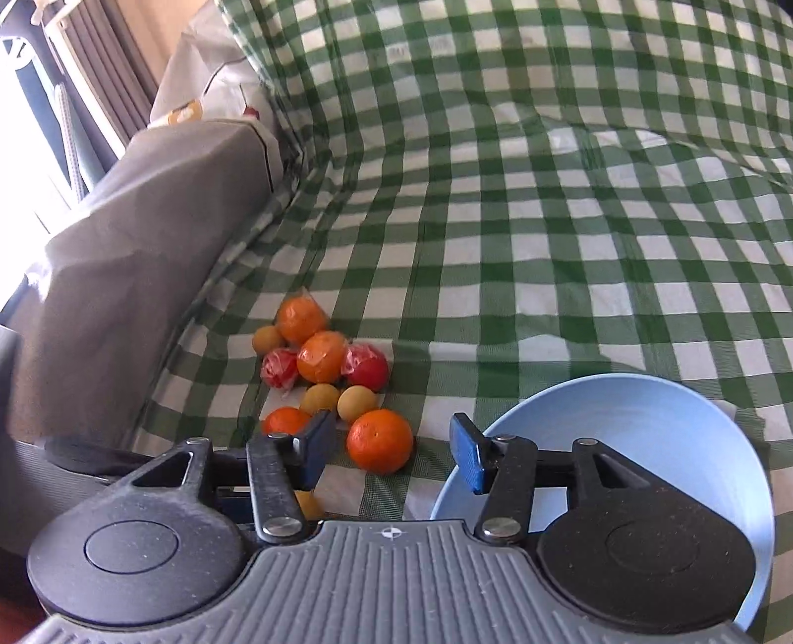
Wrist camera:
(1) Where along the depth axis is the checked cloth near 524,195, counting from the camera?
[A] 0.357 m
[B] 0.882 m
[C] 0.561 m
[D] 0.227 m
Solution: A
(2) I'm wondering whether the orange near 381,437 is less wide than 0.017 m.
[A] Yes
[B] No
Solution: B
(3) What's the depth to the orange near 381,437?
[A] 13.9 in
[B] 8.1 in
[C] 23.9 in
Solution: B
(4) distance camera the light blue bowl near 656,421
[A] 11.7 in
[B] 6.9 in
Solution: B
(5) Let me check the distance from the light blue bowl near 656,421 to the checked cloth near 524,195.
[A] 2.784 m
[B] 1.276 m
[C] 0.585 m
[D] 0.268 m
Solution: D
